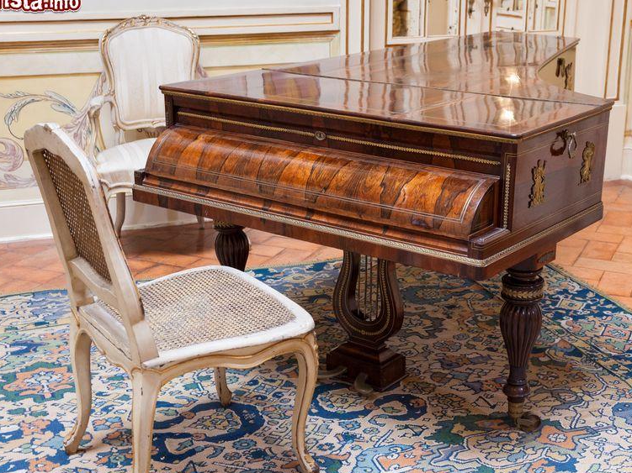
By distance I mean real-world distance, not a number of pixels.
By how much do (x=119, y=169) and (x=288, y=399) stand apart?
167 cm

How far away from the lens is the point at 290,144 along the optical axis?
2.76 m

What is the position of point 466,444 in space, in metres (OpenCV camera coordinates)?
(0.46, 0.64, 2.73)

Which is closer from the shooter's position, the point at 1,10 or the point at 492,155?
the point at 492,155

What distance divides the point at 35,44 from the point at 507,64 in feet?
8.06

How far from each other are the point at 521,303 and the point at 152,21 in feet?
9.19

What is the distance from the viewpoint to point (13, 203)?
15.7 ft

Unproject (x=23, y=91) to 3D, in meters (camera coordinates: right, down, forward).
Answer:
(-1.51, -0.75, 4.65)

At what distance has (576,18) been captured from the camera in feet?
19.1

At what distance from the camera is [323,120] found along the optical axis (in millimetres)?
2665

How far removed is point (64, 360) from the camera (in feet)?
11.0

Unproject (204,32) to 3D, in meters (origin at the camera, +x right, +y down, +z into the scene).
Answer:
(-0.60, -1.11, 4.85)

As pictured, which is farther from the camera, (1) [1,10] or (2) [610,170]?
(2) [610,170]

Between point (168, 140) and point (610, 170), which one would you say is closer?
point (168, 140)

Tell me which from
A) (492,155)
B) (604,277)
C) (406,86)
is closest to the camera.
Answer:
(492,155)

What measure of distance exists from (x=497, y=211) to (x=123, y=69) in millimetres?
2784

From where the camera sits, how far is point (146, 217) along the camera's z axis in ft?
16.5

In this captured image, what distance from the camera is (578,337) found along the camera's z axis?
3.52 meters

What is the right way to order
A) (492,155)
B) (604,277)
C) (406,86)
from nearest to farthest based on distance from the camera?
(492,155), (406,86), (604,277)

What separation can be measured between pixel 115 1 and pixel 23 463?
9.13ft

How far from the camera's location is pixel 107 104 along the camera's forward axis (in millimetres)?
4776

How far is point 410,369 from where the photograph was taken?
3.25 m

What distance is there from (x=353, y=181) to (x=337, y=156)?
0.13 metres
